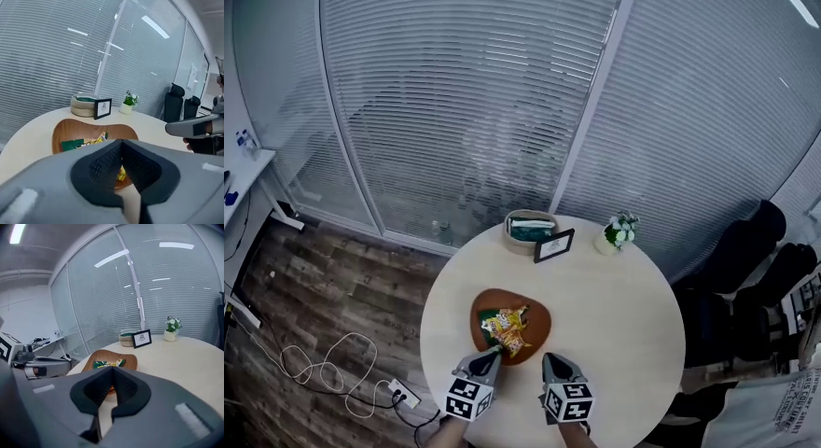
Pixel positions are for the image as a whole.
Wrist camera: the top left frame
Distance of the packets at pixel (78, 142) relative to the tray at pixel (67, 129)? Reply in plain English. A straight line from the tray at pixel (67, 129) to the packets at pixel (78, 142) would be 5.2cm long.
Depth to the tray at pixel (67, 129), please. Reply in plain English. The distance between the lens and the tray at pixel (67, 129) is 25.7cm.
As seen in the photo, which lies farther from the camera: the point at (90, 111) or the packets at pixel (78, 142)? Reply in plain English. Seen from the camera, of the point at (90, 111) and the packets at pixel (78, 142) the further one is the point at (90, 111).
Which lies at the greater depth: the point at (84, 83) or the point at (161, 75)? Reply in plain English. Looking at the point at (84, 83) and the point at (161, 75), the one further back is the point at (161, 75).
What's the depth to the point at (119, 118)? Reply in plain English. The distance from the camera to the point at (119, 118) is 61.4cm.
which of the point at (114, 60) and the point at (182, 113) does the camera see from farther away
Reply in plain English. Of the point at (114, 60) and the point at (182, 113), the one sitting further away is the point at (182, 113).
